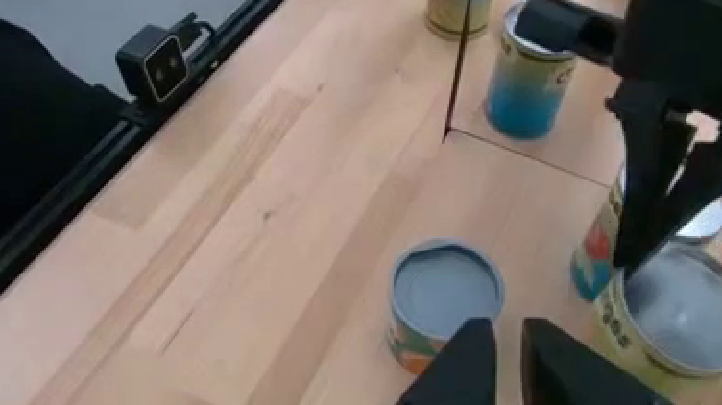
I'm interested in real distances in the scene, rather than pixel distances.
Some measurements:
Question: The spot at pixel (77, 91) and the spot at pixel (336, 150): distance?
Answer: In the real scene, the spot at pixel (77, 91) and the spot at pixel (336, 150) are separated by 0.349 m, point to point.

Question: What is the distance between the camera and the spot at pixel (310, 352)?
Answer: Measured from the camera, the spot at pixel (310, 352) is 0.429 m away.

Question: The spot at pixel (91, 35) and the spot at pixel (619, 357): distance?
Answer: Taking depth into account, the spot at pixel (91, 35) and the spot at pixel (619, 357) are 1.850 m apart.

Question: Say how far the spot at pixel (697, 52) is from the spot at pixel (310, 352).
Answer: The straight-line distance between the spot at pixel (697, 52) and the spot at pixel (310, 352) is 0.309 m.

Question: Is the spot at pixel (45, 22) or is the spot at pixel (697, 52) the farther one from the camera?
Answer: Looking at the spot at pixel (45, 22) and the spot at pixel (697, 52), the one further back is the spot at pixel (45, 22).

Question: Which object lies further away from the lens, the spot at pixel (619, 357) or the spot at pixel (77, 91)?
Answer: Between the spot at pixel (619, 357) and the spot at pixel (77, 91), the more distant from the lens is the spot at pixel (77, 91).

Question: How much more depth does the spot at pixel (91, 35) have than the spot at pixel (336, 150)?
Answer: The range offset of the spot at pixel (91, 35) beyond the spot at pixel (336, 150) is 1.303 m.

